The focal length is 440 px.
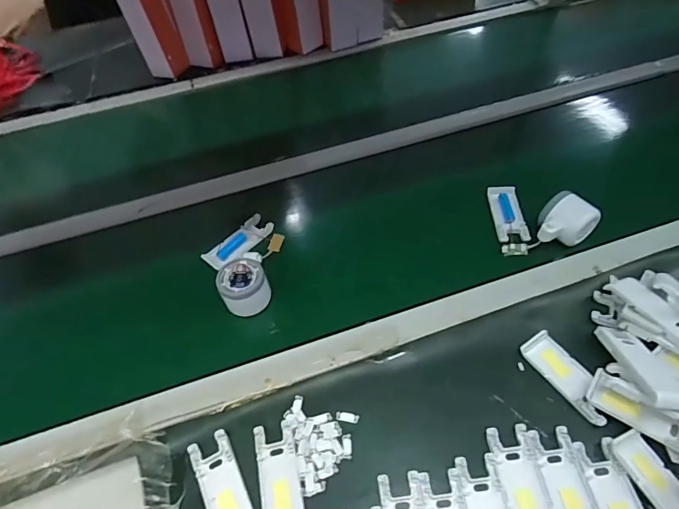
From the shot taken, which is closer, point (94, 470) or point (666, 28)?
point (94, 470)

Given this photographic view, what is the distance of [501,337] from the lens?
500 millimetres

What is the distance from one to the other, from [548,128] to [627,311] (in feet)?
1.56

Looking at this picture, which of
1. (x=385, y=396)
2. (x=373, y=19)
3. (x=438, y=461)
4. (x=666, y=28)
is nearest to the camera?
(x=438, y=461)

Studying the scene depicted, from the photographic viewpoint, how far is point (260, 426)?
0.46m

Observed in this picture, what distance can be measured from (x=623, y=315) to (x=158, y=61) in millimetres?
945

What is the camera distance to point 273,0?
87.8 centimetres

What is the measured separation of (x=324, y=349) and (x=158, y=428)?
19.6cm

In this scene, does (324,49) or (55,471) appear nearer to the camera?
(55,471)

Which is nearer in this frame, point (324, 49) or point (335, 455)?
point (335, 455)

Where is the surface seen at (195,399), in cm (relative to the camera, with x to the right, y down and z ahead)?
(-16.0, 16.2, 48.7)

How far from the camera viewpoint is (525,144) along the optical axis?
32.84 inches

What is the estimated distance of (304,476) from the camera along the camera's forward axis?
0.43 metres

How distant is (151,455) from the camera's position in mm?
454

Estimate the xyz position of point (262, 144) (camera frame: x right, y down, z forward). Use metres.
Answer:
(-0.141, -0.202, 0.801)

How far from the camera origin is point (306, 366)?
1.659 ft

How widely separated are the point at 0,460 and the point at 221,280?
28.8cm

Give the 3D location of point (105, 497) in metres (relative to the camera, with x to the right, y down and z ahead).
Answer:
(-0.231, 0.240, 0.433)

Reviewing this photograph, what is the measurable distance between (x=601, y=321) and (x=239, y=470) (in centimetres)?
43.0

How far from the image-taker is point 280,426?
46.2 centimetres

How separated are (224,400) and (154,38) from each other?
0.76 m

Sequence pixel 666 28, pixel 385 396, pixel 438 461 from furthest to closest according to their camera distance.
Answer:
pixel 666 28, pixel 385 396, pixel 438 461

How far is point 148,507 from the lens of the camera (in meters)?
0.43
